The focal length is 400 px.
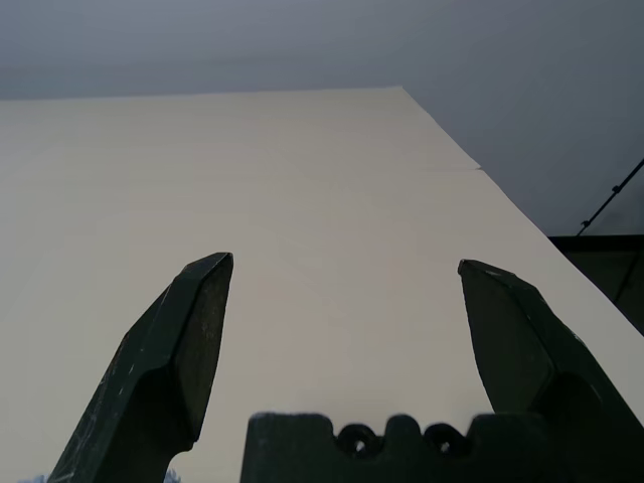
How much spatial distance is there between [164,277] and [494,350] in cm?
27.5

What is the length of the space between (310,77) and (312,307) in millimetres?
630

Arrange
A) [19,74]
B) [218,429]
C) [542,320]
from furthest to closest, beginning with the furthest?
[19,74] > [218,429] > [542,320]

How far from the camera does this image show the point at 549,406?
0.262 feet

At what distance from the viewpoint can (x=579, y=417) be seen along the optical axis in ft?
0.242

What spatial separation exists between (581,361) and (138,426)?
0.271 ft

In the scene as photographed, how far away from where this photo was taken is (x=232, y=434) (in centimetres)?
19.3

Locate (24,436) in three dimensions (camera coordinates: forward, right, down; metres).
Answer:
(0.203, -0.151, 0.101)

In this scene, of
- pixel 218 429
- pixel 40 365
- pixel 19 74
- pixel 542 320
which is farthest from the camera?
pixel 19 74

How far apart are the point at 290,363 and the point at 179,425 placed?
0.153m

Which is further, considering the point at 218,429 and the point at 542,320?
the point at 218,429

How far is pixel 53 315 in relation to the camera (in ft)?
0.946

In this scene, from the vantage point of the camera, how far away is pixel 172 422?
0.251 ft

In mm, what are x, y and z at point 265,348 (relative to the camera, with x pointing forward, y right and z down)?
(239, -31, 65)

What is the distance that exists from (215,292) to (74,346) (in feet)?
0.705

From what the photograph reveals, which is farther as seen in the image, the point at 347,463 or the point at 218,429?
the point at 218,429

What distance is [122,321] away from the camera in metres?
0.277

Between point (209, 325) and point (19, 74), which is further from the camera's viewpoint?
point (19, 74)

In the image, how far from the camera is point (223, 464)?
0.590 feet

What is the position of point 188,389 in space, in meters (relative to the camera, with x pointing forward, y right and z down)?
(0.078, -0.025, 0.029)

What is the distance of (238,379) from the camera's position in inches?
8.71

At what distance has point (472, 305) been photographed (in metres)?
0.113
